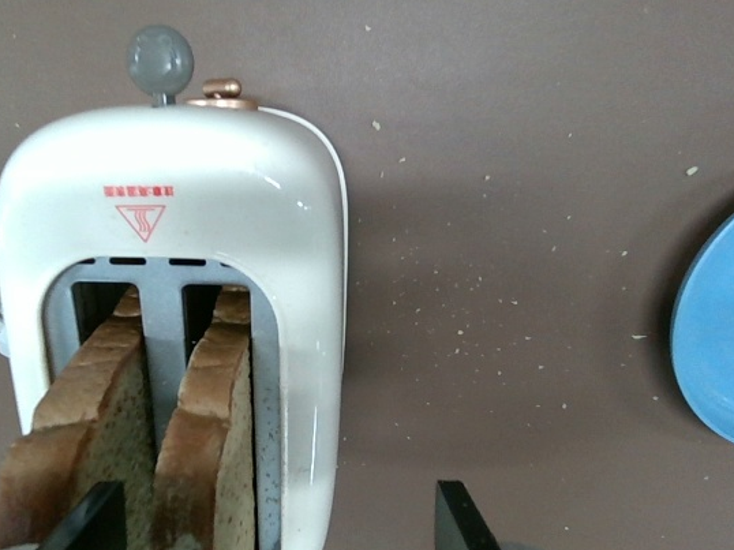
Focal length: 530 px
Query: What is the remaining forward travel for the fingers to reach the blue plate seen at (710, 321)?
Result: 181 mm
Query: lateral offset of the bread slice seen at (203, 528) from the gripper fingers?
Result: left: 19 mm
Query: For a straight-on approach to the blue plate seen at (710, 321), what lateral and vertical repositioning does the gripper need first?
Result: right: 267 mm and up: 28 mm
